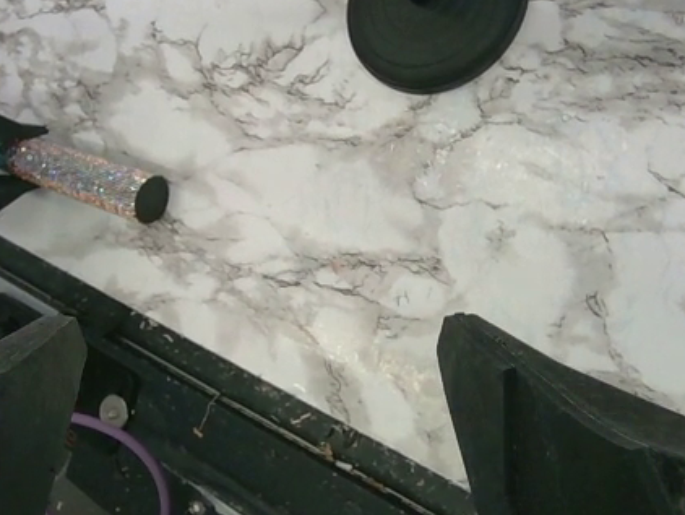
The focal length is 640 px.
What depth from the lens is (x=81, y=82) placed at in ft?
1.745

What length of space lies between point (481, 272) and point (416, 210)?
5.4 centimetres

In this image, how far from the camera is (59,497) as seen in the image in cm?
51.7

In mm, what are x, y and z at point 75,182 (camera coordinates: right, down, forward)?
(-202, -57, 466)

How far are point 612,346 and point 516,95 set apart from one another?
0.479 feet

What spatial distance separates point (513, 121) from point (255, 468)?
27.9 centimetres

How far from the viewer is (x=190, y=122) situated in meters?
0.474

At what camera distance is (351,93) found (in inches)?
16.33

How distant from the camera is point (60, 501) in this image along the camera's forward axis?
1.690 ft

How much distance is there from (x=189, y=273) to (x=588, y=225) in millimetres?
273

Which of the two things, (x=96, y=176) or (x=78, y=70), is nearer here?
(x=96, y=176)

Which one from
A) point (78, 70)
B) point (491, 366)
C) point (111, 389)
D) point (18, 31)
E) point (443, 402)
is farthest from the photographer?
point (18, 31)

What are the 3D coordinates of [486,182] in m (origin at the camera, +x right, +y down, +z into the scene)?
(0.082, -0.043, 0.374)

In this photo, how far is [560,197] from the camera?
35.6 cm

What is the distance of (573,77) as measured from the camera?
356mm

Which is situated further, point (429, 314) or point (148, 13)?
point (148, 13)

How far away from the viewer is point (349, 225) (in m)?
0.411

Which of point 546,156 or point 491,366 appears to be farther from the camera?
point 546,156

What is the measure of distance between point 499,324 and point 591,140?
111mm

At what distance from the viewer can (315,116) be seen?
42.6 centimetres

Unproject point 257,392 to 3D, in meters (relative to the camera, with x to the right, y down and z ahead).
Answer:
(-0.059, 0.093, 0.439)

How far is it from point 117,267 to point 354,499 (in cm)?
25.7

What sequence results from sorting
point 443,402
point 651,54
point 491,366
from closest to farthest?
1. point 491,366
2. point 651,54
3. point 443,402
